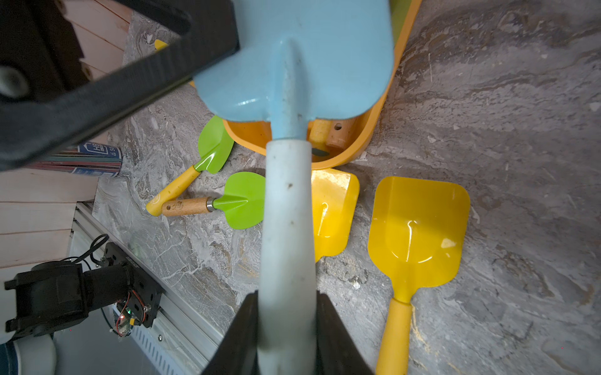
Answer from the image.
To be level with the yellow shovel at column 420, row 208, the gripper must still advance 9.3 cm.
Counting only the direction the gripper points, the wooden handle at column 192, row 206 is ahead of the jaw tips by 19.4 cm.
Lining my fingers up with the wooden handle at column 192, row 206 takes a sideways move of 13.9 cm to the left.
